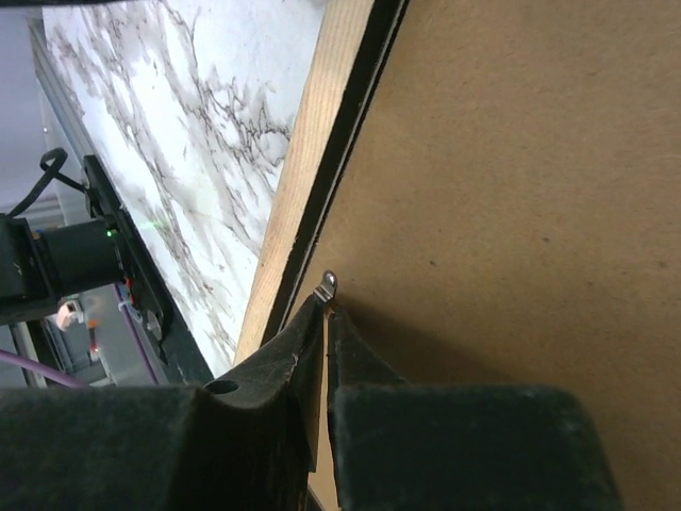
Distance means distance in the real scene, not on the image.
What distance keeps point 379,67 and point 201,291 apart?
223mm

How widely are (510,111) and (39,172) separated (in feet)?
2.40

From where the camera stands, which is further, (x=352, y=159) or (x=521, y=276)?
(x=352, y=159)

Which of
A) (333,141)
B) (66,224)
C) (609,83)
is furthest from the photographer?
(66,224)

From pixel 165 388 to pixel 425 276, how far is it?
90 millimetres

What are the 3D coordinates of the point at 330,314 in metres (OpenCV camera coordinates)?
(-0.004, 0.018, 0.137)

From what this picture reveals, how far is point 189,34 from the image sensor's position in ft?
0.67

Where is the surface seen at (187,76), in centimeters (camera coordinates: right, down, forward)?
(-8.2, -9.5, 21.6)

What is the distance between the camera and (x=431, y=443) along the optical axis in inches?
1.21

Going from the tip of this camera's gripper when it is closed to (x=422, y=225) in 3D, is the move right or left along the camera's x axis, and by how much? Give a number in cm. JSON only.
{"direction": "right", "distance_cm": 2.7}

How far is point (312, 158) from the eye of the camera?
12.7cm

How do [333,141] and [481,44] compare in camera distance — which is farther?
[333,141]

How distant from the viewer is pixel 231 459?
4.2 centimetres

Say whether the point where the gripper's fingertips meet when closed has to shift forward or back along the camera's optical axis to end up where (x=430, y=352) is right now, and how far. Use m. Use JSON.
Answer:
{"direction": "back", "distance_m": 0.026}

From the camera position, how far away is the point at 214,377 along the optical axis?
319 millimetres

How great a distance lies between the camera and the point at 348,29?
4.10 inches

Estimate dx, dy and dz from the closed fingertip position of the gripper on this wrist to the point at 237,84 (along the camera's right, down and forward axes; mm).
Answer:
(-41, -96, 34)

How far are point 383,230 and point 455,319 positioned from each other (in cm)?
3.3

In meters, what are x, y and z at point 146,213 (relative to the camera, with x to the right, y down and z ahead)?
(-0.160, -0.037, 0.336)

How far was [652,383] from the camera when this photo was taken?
8.1 centimetres

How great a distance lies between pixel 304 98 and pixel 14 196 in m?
0.70

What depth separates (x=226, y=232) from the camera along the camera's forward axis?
0.23m

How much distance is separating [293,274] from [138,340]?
38.8 centimetres

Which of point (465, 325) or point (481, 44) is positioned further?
point (465, 325)

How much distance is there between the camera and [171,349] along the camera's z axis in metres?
0.39

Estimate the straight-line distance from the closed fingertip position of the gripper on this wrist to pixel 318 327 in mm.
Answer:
35

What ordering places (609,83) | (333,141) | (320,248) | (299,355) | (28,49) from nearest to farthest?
(609,83) < (299,355) < (333,141) < (320,248) < (28,49)
